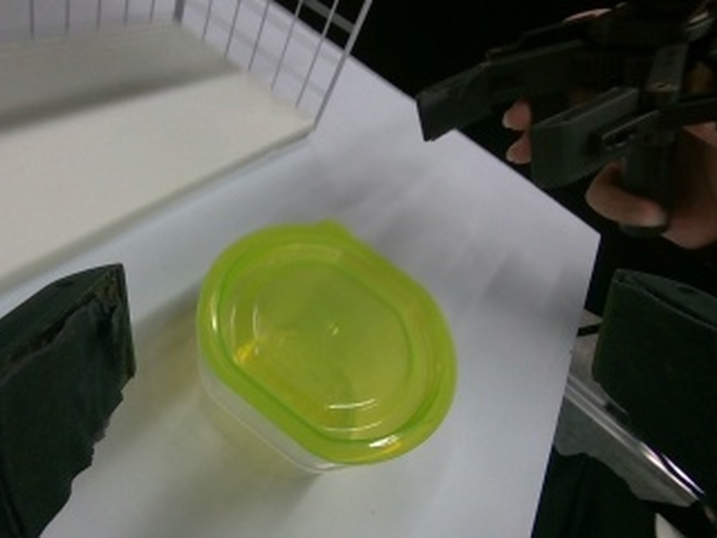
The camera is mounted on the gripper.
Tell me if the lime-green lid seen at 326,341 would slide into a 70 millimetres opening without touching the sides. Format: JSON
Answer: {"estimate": false}
